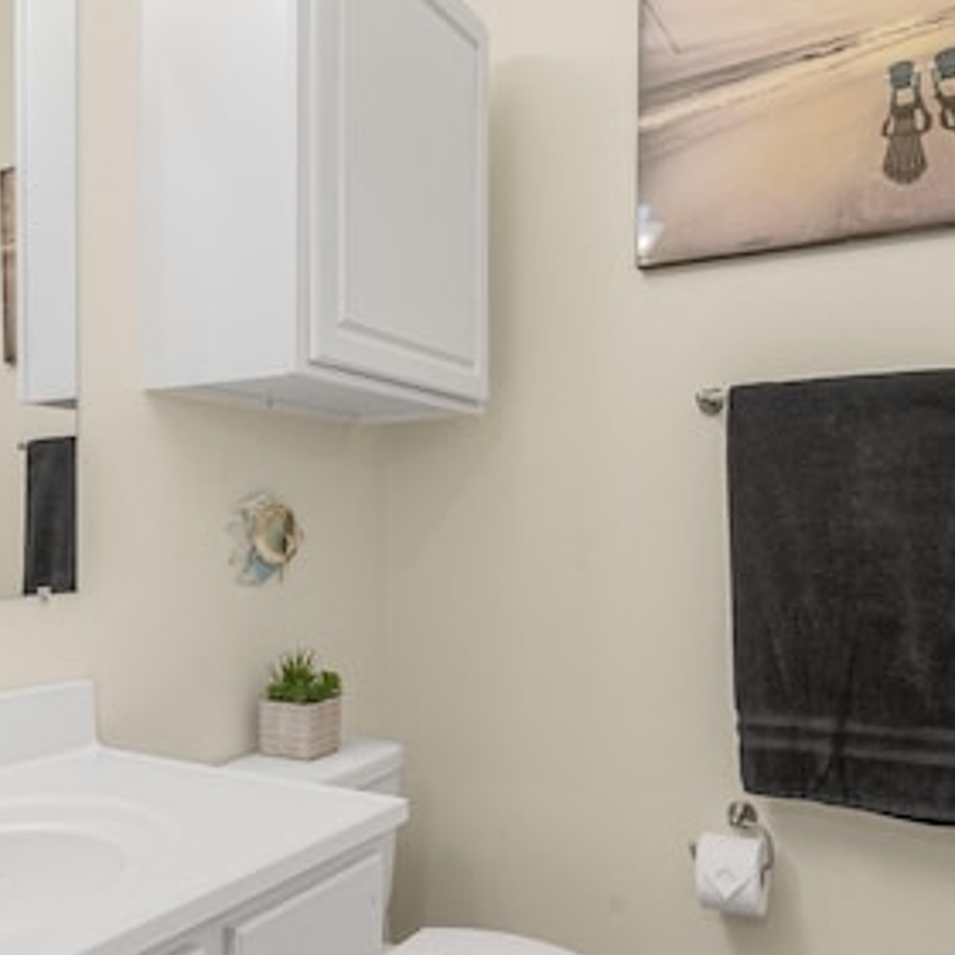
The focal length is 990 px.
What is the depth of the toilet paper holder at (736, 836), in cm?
174.1
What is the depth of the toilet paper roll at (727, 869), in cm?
168.1
